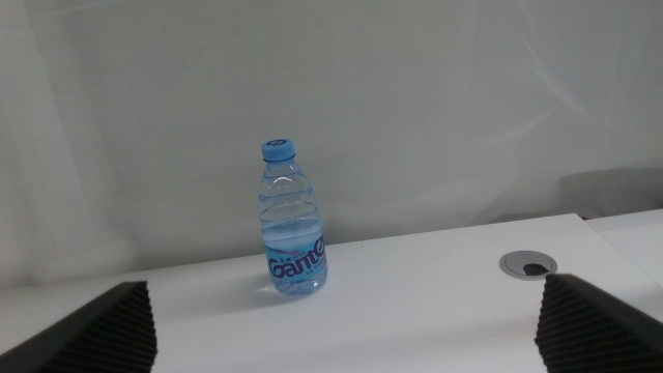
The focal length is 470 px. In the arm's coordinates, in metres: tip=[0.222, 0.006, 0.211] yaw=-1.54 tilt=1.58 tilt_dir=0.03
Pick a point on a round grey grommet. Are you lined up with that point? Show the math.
Round grey grommet: at (528, 265)
Going straight down, the gripper lands: below the image
Gap right in the image ≈ 0.183 m
Gap up in the image ≈ 0.350 m
Image right, in the arm's axes = (cos(yaw), sin(yaw)) = (cos(-1.54), sin(-1.54)) = (0.031, -1.000)
Image up, in the arm's axes = (-sin(yaw), cos(yaw)) = (1.000, 0.031)
Move = gap right * image right + gap up * image up = 0.183 * (0.031, -1.000) + 0.350 * (1.000, 0.031) = (0.356, -0.172) m
Goal = tip + move = (0.222, 0.006) + (0.356, -0.172) = (0.578, -0.166) m
Distance to move = sqrt(0.356^2 + (-0.172)^2) = 0.395 m
Lined up (within 0.02 m)? 0.395 >= 0.02, so no
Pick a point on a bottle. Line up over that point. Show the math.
Bottle: at (291, 222)
Going straight down, the gripper lands: below the image
Gap right in the image ≈ -0.062 m
Gap up in the image ≈ 0.341 m
Image right, in the arm's axes = (cos(yaw), sin(yaw)) = (cos(-1.54), sin(-1.54)) = (0.031, -1.000)
Image up, in the arm's axes = (-sin(yaw), cos(yaw)) = (1.000, 0.031)
Move = gap right * image right + gap up * image up = -0.062 * (0.031, -1.000) + 0.341 * (1.000, 0.031) = (0.339, 0.073) m
Goal = tip + move = (0.222, 0.006) + (0.339, 0.073) = (0.561, 0.079) m
Distance to move = sqrt(0.339^2 + 0.073^2) = 0.347 m
Already lined up (within 0.02 m)? 0.347 >= 0.02, so no
